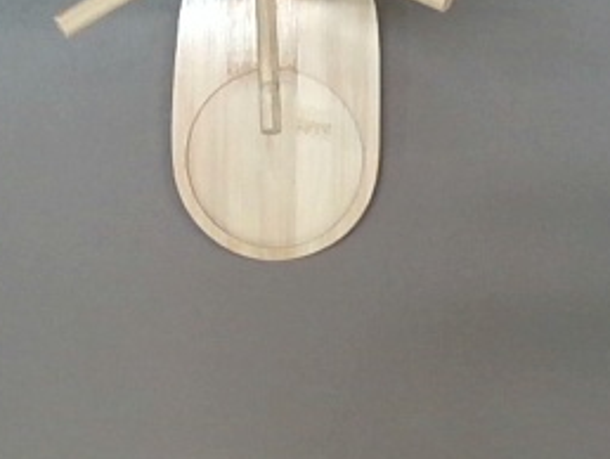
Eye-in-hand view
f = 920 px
<question>How far is the rack at (265,22) from me, looking through this camera? Reply in plain English.</question>
<answer>The depth is 445 mm.</answer>
<question>please estimate depth for the point at (530,242)
Reply in plain English.</question>
<answer>About 624 mm from the camera.</answer>
<question>What's the depth to the point at (157,278)? Reply in plain English.</question>
<answer>636 mm, roughly.</answer>
<question>Work out how far the point at (107,91) is from the camera's viewpoint. Reply in plain English.</question>
<answer>Approximately 616 mm.</answer>
